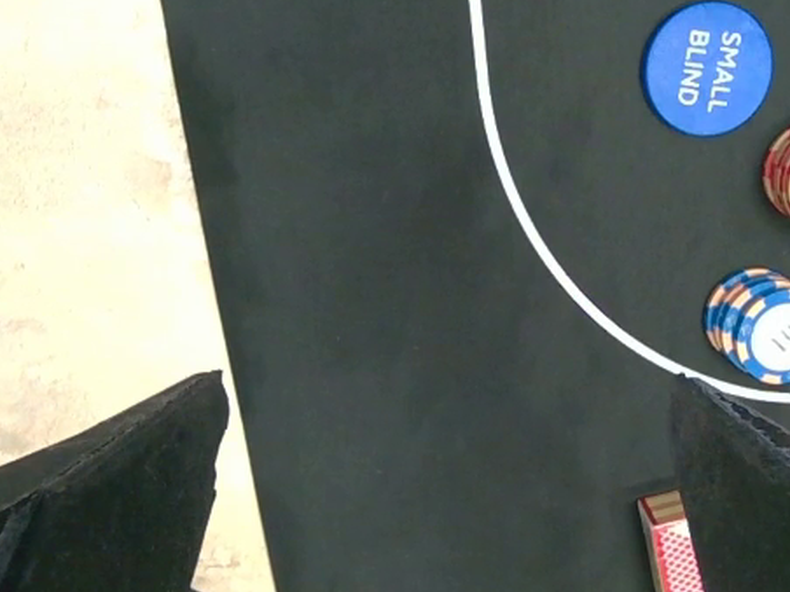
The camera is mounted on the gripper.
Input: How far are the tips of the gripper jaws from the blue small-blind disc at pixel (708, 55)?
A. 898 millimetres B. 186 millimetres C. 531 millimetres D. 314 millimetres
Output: B. 186 millimetres
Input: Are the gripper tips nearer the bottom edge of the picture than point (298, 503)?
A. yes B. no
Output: B. no
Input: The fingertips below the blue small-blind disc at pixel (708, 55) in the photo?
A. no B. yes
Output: B. yes
